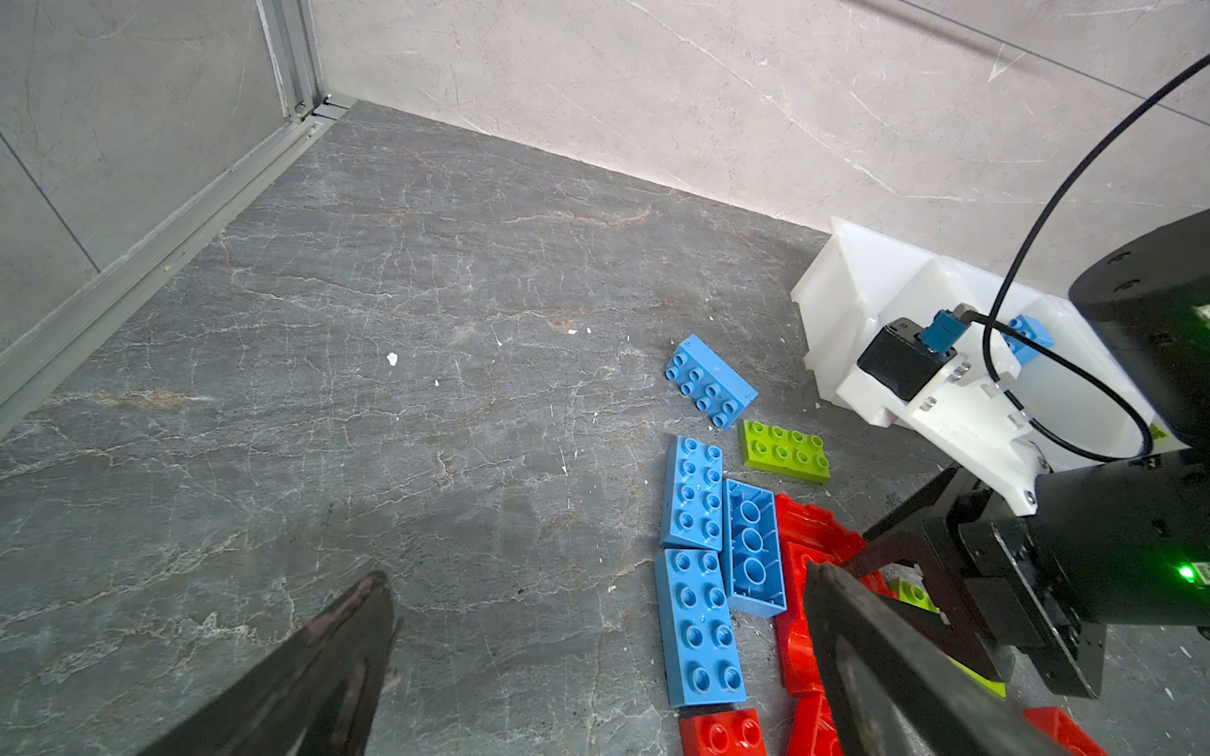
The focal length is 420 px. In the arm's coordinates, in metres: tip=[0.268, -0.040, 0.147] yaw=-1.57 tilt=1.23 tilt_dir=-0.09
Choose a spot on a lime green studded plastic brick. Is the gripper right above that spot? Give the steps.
Lime green studded plastic brick: at (775, 450)
Where the gripper would land: (529, 697)
Error right in the picture ≈ 0.159 m
Error up in the picture ≈ 0.135 m
Picture right, in the arm's axes = (cos(yaw), sin(yaw)) = (cos(-1.57), sin(-1.57)) = (0.001, -1.000)
Picture up, in the arm's axes = (-sin(yaw), cos(yaw)) = (1.000, 0.001)
Move = error right × picture right + error up × picture up = 0.159 × (0.001, -1.000) + 0.135 × (1.000, 0.001) = (0.135, -0.159) m
New position = tip + move = (0.268, -0.040) + (0.135, -0.159) = (0.403, -0.199) m
Distance to move = √(0.135² + (-0.159)²) = 0.209 m
Lined up (within 0.02 m)? 0.209 ≥ 0.02, so no
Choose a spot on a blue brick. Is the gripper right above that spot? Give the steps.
Blue brick: at (703, 673)
Where the gripper would land: (529, 697)
Error right in the picture ≈ 0.078 m
Error up in the picture ≈ 0.008 m
Picture right, in the arm's axes = (cos(yaw), sin(yaw)) = (cos(-1.57), sin(-1.57)) = (0.001, -1.000)
Picture up, in the arm's axes = (-sin(yaw), cos(yaw)) = (1.000, 0.001)
Move = error right × picture right + error up × picture up = 0.078 × (0.001, -1.000) + 0.008 × (1.000, 0.001) = (0.008, -0.078) m
New position = tip + move = (0.268, -0.040) + (0.008, -0.078) = (0.276, -0.118) m
Distance to move = √(0.008² + (-0.078)²) = 0.078 m
Lined up (within 0.02 m)? 0.078 ≥ 0.02, so no
